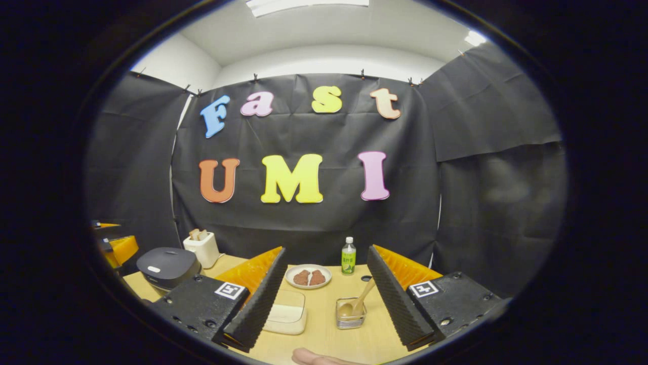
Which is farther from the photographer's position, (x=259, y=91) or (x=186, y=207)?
(x=259, y=91)

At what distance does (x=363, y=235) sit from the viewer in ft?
2.867

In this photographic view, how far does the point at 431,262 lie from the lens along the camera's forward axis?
82.5 cm

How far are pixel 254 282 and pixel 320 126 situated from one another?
0.977 meters

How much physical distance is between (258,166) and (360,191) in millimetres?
621

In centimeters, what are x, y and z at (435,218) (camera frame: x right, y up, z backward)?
(71.0, -23.8, -85.7)

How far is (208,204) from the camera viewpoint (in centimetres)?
86.9

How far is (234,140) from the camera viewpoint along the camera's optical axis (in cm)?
92.1

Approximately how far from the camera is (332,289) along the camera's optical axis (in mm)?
523

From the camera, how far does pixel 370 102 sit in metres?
0.937

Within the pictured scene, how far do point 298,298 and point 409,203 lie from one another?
2.662 ft

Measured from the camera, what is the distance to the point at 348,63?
99.8 cm

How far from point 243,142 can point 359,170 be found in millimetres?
748

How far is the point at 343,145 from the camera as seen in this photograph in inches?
36.46

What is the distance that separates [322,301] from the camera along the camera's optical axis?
0.441 m

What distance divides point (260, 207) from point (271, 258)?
2.788 feet

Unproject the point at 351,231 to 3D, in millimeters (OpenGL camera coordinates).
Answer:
(148, -292, -878)

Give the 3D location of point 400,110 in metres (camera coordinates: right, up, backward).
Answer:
(0.518, 0.581, -0.925)

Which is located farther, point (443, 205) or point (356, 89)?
point (356, 89)

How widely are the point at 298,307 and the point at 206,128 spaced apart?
1.343 m
